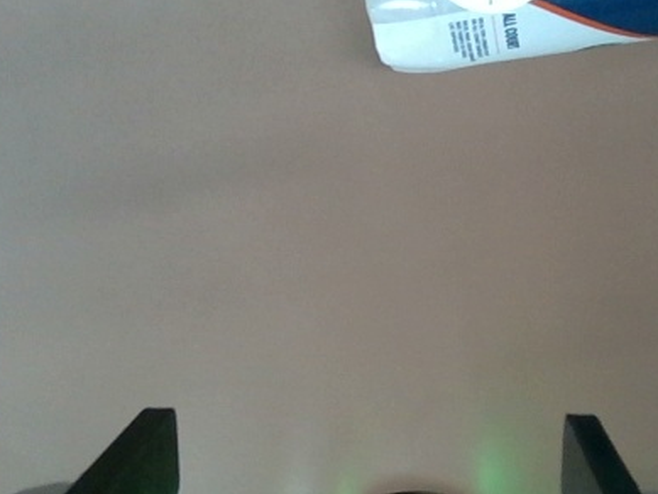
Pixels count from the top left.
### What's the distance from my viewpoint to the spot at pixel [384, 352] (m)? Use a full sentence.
Along the camera's viewing axis, the spot at pixel [384, 352] is 0.57 m out.

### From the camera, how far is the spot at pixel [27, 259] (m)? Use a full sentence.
The distance between the lens and the spot at pixel [27, 259] is 0.59 m.

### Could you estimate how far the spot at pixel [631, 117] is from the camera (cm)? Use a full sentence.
Measured from the camera, the spot at pixel [631, 117] is 40 cm away.

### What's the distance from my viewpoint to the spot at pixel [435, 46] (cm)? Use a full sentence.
The spot at pixel [435, 46] has a depth from the camera of 33 cm.

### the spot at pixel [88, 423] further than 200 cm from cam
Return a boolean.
False

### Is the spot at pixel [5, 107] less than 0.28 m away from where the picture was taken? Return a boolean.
False

